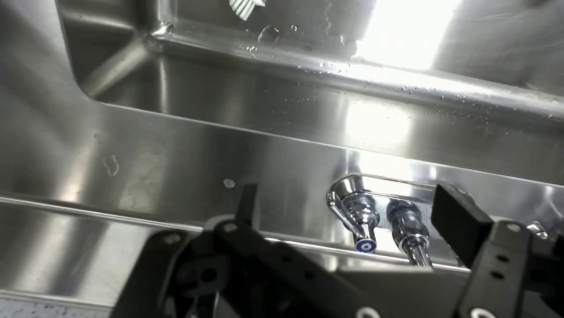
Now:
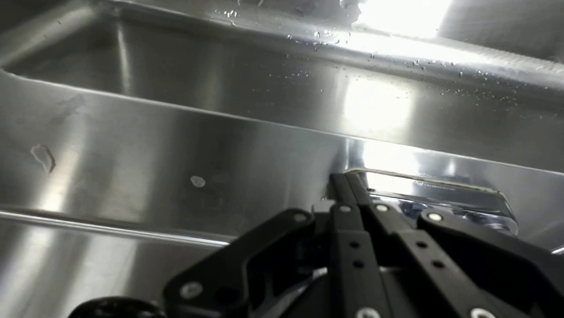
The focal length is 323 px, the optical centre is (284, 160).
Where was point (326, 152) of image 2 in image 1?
[330, 160]
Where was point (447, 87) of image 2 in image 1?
[429, 108]
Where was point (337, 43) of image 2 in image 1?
[339, 72]
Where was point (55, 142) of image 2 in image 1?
[120, 152]
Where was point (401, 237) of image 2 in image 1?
on the gripper
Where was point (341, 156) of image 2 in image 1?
[342, 163]
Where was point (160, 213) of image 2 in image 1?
[193, 209]
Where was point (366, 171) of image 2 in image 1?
[362, 175]
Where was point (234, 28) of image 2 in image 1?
[254, 60]
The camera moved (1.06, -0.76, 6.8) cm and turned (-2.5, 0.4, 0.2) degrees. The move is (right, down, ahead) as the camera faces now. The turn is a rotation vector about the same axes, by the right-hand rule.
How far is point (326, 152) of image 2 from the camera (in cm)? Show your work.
Same point in image 1: (330, 160)
Lens distortion: small
Without the rotation = (330, 160) rotated by (2.5, -0.4, -0.2) degrees = (328, 146)
Disparity in y = 146 - 152 = -6 px, too small to triangulate
Depth by eye ≈ 23.9 cm
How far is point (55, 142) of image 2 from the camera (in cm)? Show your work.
Same point in image 1: (120, 152)
Lens distortion: small
Without the rotation = (120, 152) rotated by (2.5, -0.4, -0.2) degrees = (117, 138)
Disparity in x = 117 - 55 = 62 px
Pixels from centre = 117 - 284 = -167 px
Depth = (focal length × move right - pixels from centre × move ahead) / disparity = (323 × 1.06 - (-167) × 6.8) / 62 = (342.38 - (-1135.6)) / 62 = 1477.98 / 62 = 23.8 cm
